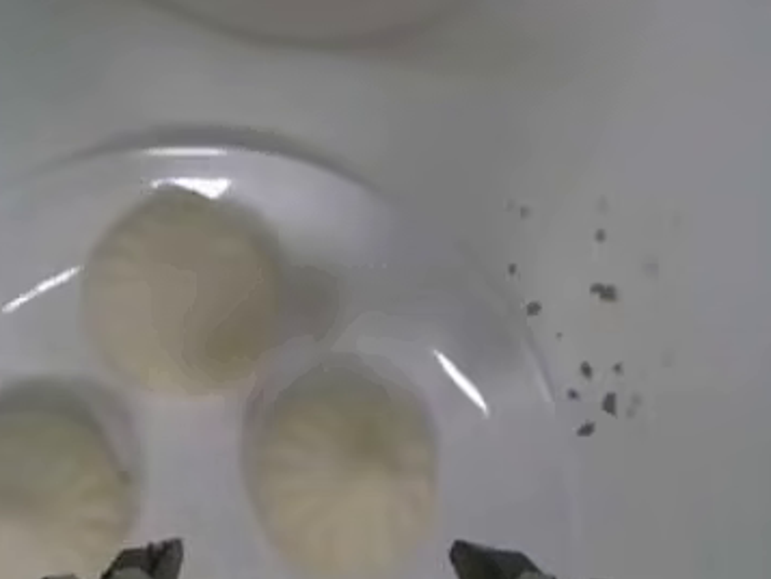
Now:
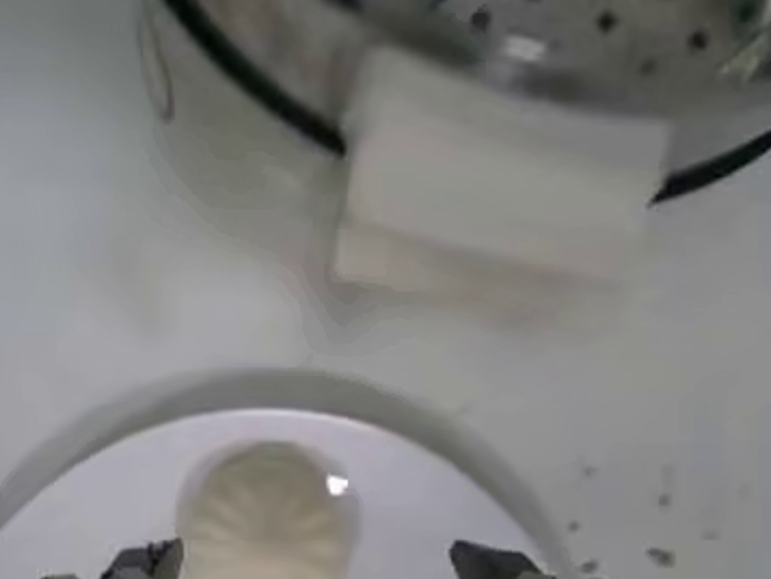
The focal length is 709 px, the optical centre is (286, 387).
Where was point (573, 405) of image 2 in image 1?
[497, 144]
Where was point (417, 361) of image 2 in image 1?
[327, 107]
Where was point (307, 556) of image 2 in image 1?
[229, 318]
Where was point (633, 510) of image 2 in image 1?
[571, 248]
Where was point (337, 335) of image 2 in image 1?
[235, 84]
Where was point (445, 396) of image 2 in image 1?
[361, 142]
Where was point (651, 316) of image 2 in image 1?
[567, 49]
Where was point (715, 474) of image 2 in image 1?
[649, 206]
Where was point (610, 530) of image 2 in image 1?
[549, 270]
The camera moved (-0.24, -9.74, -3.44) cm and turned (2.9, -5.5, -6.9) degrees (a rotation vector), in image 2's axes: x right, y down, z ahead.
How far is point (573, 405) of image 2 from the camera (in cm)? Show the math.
In image 1: (497, 144)
Lens distortion: small
Corrected for the turn = (497, 144) rotated by (-2.9, 5.5, 6.9) degrees = (596, 207)
Shift in y = 207 − 405 = -198 px
Pixels from centre = 207 − 387 = -180 px
Depth = (focal length × move down − pixels from centre × move ahead) ÷ shift = (709 × (-9.74) − (-180) × (-3.44)) ÷ (-198) = (-6905.66 − 619.2) ÷ (-198) = -7524.86 ÷ (-198) = 38.0 cm
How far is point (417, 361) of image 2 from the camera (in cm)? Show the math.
In image 1: (327, 107)
Lens distortion: small
Corrected for the turn = (327, 107) rotated by (-2.9, 5.5, 6.9) degrees = (426, 155)
Shift in y = 155 − 361 = -206 px
Pixels from centre = 155 − 387 = -232 px
Depth = (focal length × move down − pixels from centre × move ahead) ÷ shift = (709 × (-9.74) − (-232) × (-3.44)) ÷ (-206) = (-6905.66 − 798.08) ÷ (-206) = -7703.74 ÷ (-206) = 37.4 cm
